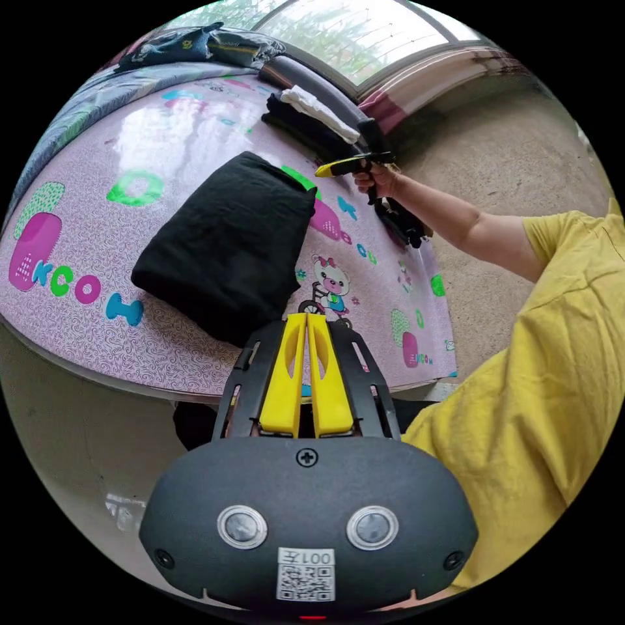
The spot at (222, 260) and the spot at (439, 317): which one is nearer to the camera?
=> spot at (222, 260)
Need the farther of the spot at (340, 417) and the spot at (444, 301) from the camera.
=> spot at (444, 301)
is the spot at (335, 422) closer than 15 centimetres to the camera
Answer yes or no.
=> yes
is the spot at (175, 243) more distant from the lens than the spot at (394, 311)
Answer yes or no.
=> no
